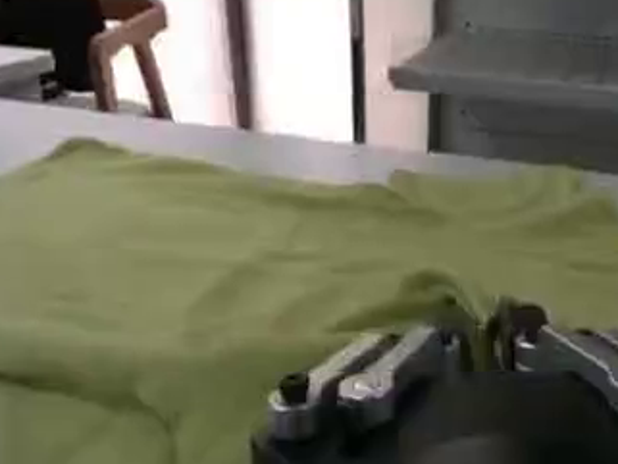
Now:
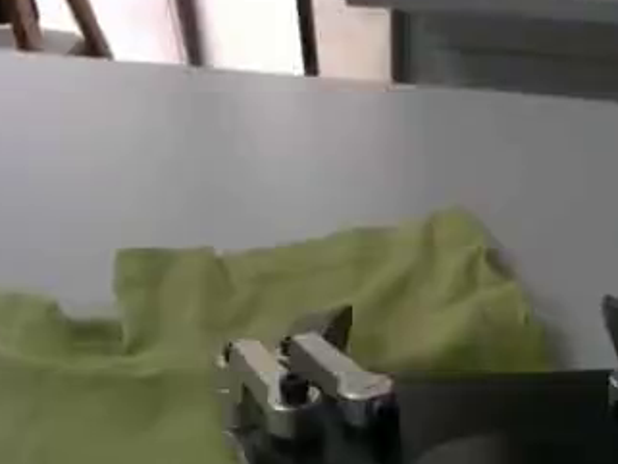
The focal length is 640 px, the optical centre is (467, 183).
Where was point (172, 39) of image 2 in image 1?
[227, 111]
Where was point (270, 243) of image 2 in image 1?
[356, 264]
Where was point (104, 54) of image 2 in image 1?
[168, 117]
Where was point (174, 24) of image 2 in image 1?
[230, 97]
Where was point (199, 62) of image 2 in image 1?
[249, 133]
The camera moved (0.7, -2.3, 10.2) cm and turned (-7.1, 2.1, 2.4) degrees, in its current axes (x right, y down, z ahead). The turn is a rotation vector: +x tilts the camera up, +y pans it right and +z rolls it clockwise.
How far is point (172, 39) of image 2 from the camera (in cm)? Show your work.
In image 1: (227, 111)
Lens distortion: small
Without the rotation = (227, 111) rotated by (7.1, -2.1, -2.4) degrees = (190, 39)
Parallax in x = 190 - 172 = 18 px
Pixels from centre = 190 - 467 = -277 px
Depth = (focal length * move right - pixels from centre * move ahead) / parallax = (640 * 0.7 - (-277) * 10.2) / 18 = (448 - (-2825.4)) / 18 = 3273.4 / 18 = 181.9 cm
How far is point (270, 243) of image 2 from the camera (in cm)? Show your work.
In image 1: (356, 264)
Lens distortion: small
Without the rotation = (356, 264) rotated by (7.1, -2.1, -2.4) degrees = (335, 190)
Parallax in x = 335 - 270 = 65 px
Pixels from centre = 335 - 467 = -132 px
Depth = (focal length * move right - pixels from centre * move ahead) / parallax = (640 * 0.7 - (-132) * 10.2) / 65 = (448 - (-1346.4)) / 65 = 1794.4 / 65 = 27.6 cm
